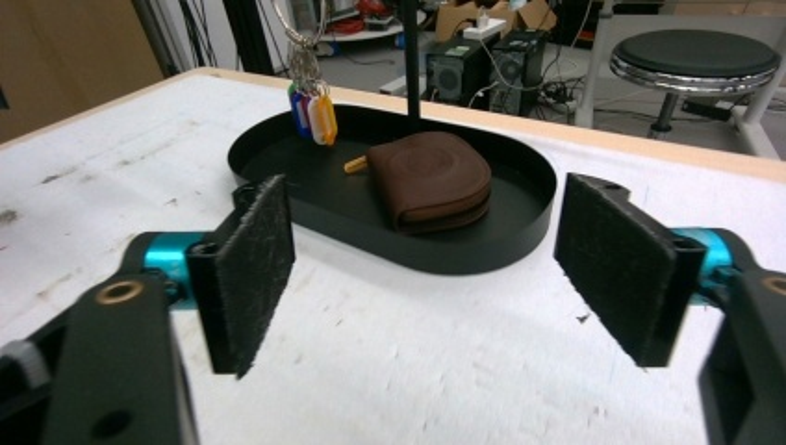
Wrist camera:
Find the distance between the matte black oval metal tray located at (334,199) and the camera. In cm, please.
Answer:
34.8 centimetres
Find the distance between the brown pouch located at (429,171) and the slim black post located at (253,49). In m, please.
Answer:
1.331 metres
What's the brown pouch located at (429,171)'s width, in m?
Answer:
0.084 metres
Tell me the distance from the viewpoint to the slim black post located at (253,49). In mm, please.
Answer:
1402 millimetres
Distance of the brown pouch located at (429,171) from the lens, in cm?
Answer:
31.5 centimetres
